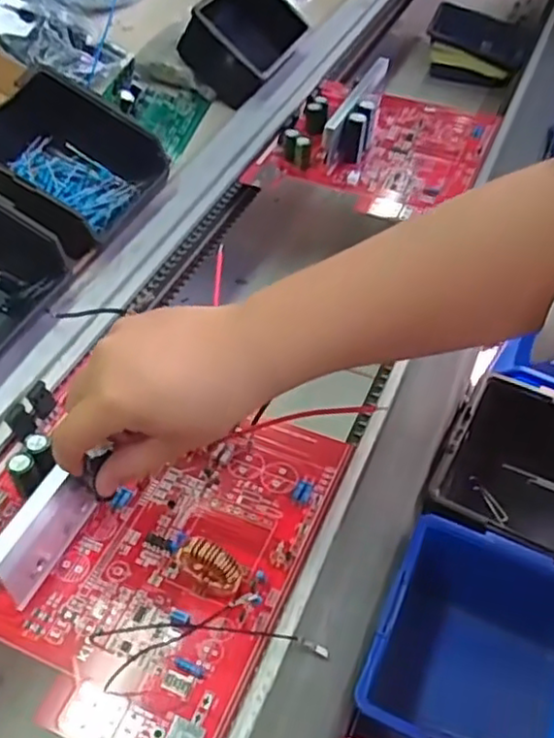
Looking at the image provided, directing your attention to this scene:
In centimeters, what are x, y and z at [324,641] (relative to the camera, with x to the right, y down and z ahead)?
(2.4, 13.6, 32.7)

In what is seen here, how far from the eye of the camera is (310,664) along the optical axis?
1.050 ft

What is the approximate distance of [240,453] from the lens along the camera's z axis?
1.390ft

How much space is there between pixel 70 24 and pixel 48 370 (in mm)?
496

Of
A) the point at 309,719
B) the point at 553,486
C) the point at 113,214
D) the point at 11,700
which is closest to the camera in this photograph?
the point at 309,719

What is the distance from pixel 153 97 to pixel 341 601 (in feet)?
1.92

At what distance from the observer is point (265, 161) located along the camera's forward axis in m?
0.69

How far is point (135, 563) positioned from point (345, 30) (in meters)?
0.83

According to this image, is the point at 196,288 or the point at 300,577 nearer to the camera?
the point at 300,577

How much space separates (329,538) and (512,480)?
6.92 inches

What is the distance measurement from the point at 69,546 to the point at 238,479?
4.23 inches

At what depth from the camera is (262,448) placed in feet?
1.40

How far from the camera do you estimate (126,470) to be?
0.34 metres

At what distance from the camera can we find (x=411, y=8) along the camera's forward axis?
111.8 centimetres

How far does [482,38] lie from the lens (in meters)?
1.08

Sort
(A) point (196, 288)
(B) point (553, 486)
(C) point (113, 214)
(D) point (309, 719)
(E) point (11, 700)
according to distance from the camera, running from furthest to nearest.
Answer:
1. (A) point (196, 288)
2. (C) point (113, 214)
3. (B) point (553, 486)
4. (E) point (11, 700)
5. (D) point (309, 719)

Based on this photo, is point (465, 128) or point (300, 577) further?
point (465, 128)

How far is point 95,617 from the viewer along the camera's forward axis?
342 millimetres

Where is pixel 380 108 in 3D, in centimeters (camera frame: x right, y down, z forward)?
(10.8, -27.3, 75.8)

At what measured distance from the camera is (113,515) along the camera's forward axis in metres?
0.39

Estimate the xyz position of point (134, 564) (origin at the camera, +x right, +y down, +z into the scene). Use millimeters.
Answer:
(-80, 110, 365)

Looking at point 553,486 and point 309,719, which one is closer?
point 309,719

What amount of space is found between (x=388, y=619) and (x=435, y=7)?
104.9cm
